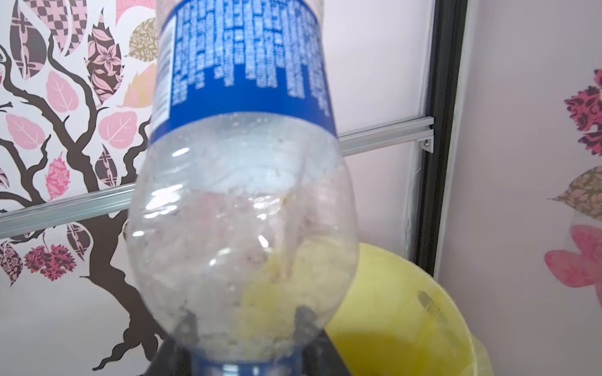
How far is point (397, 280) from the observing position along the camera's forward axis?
48.3 cm

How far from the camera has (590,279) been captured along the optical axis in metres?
0.412

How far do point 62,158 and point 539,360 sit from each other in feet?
2.485

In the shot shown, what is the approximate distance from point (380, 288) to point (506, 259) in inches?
7.34

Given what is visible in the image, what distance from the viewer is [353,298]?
536 millimetres

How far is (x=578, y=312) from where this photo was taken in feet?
1.435

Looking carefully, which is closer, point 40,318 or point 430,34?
point 430,34

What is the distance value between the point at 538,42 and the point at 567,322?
0.324 m

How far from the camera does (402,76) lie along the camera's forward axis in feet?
1.681

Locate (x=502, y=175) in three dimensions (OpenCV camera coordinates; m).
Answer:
(0.278, -0.021, 0.482)

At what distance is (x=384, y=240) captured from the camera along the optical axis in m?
0.699

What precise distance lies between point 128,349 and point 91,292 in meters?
0.167

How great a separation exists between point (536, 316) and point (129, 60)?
662 mm

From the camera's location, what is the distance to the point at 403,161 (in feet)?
1.992

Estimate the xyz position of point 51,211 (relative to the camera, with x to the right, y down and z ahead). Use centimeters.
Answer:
(-40.2, 3.7, 41.6)

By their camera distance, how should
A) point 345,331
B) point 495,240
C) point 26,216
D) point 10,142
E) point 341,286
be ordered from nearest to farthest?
point 341,286, point 10,142, point 26,216, point 495,240, point 345,331

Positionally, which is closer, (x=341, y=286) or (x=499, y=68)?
(x=341, y=286)

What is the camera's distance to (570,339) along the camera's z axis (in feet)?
1.498

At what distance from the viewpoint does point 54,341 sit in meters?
0.563

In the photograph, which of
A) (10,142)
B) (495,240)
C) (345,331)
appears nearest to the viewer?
(10,142)

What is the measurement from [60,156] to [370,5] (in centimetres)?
52.8

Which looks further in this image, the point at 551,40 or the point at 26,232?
the point at 26,232

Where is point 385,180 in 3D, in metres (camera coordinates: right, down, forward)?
(0.157, -0.017, 0.620)
